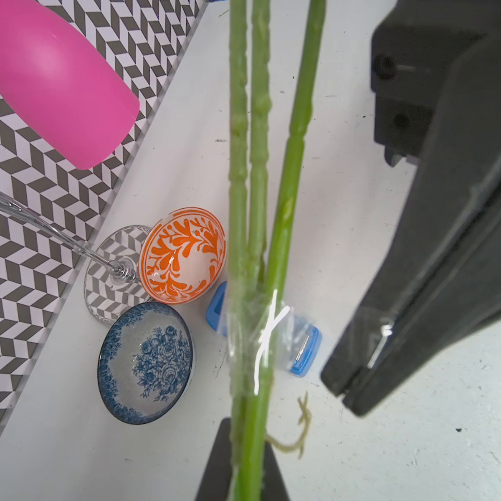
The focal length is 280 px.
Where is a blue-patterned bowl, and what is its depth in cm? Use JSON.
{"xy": [146, 362], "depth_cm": 33.9}
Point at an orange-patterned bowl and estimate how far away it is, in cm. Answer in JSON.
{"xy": [182, 256], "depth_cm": 36.4}
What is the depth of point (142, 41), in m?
0.490
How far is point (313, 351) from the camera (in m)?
0.283
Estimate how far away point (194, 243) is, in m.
0.370
